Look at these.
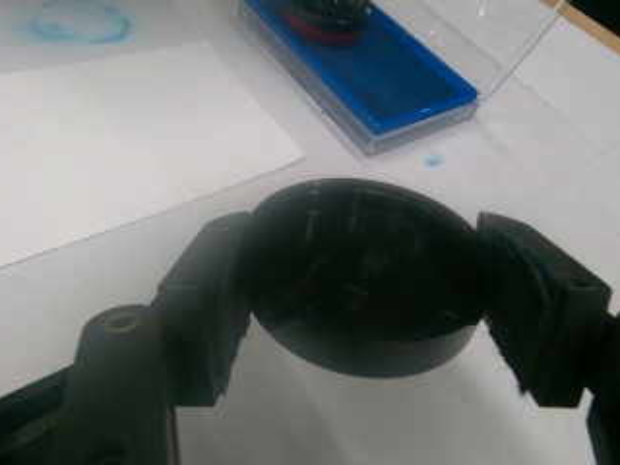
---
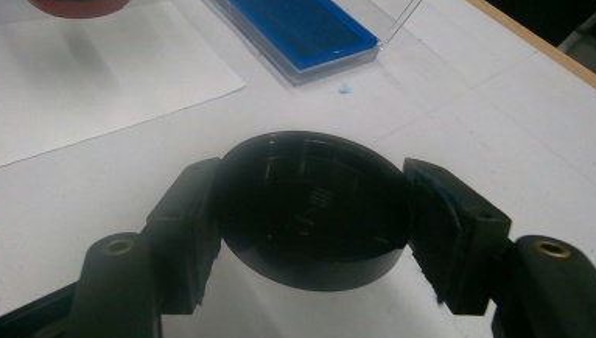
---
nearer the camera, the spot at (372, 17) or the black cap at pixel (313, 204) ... the black cap at pixel (313, 204)
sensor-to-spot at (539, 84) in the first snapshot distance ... 11.7 inches
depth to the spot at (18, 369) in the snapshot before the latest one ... 5.2 inches
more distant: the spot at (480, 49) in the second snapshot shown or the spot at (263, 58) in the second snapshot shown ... the spot at (480, 49) in the second snapshot shown
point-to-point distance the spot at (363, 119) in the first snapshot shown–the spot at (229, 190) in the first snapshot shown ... 3.0 inches
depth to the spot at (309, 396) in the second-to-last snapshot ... 5.6 inches
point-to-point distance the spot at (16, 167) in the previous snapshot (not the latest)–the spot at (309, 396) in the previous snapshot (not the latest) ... 5.8 inches
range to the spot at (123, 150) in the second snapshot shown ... 6.6 inches
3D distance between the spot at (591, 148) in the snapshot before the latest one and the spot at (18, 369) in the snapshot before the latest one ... 12.4 inches
